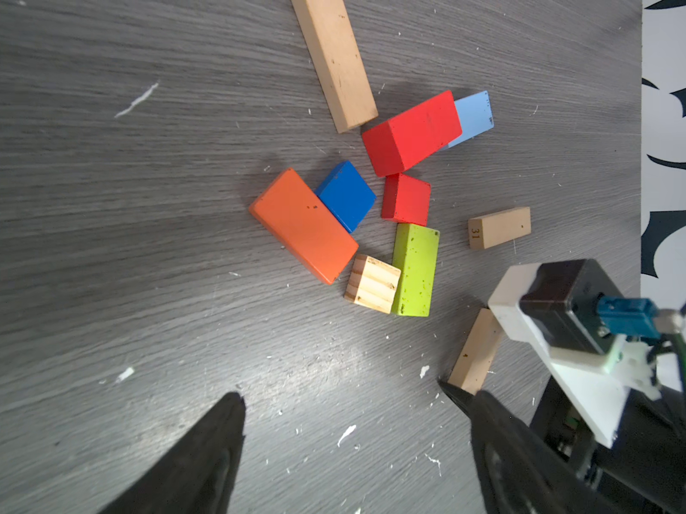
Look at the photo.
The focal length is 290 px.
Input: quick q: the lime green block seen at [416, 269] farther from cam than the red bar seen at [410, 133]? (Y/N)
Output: Y
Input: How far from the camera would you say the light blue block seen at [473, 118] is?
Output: It's about 22.0 centimetres away.
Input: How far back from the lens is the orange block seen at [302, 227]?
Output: I'd say 15.8 centimetres.
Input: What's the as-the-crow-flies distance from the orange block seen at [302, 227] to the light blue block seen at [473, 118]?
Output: 16.5 centimetres
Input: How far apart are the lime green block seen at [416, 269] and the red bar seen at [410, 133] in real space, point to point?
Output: I get 8.5 centimetres.
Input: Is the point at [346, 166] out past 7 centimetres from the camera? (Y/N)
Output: Y
